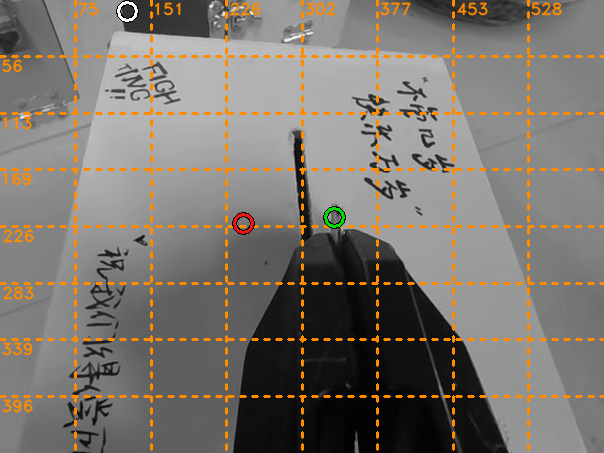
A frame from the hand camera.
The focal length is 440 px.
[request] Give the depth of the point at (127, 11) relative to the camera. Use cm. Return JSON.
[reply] {"value_cm": 26.4}
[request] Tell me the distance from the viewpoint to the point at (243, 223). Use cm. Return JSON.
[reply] {"value_cm": 11.6}
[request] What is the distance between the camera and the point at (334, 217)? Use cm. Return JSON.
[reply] {"value_cm": 11.4}
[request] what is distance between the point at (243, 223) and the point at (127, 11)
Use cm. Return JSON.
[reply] {"value_cm": 21.7}
